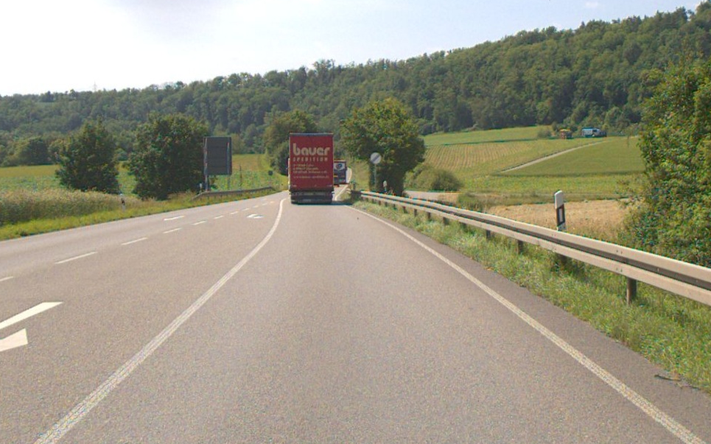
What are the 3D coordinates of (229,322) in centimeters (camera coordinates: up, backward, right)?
(-101, -1269, -134)

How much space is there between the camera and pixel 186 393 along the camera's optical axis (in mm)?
8638

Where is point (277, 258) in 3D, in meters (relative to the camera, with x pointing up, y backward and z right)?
(-0.66, -22.48, -1.48)

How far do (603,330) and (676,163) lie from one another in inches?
485

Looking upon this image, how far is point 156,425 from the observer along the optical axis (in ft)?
24.3

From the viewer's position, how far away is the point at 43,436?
23.5 feet

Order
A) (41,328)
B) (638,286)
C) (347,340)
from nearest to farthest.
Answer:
1. (347,340)
2. (41,328)
3. (638,286)

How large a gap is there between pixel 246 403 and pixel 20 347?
3484mm

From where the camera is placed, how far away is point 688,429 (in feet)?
24.4

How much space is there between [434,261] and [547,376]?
12.9 m

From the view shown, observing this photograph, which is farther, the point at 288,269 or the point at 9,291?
the point at 288,269

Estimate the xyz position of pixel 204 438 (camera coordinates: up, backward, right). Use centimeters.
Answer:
(-122, -710, -89)

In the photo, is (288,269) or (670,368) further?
(288,269)

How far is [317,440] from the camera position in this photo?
7094mm

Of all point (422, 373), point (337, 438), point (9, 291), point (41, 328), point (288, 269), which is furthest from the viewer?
point (288, 269)

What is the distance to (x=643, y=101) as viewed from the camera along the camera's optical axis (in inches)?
978

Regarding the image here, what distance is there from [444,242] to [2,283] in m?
12.8

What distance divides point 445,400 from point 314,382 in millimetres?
1218

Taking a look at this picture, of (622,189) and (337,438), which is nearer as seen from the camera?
(337,438)

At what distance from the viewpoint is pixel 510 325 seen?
12.7 meters

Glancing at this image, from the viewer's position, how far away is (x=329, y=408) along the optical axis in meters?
8.20

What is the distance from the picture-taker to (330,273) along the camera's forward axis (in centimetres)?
1890

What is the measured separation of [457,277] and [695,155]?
709cm
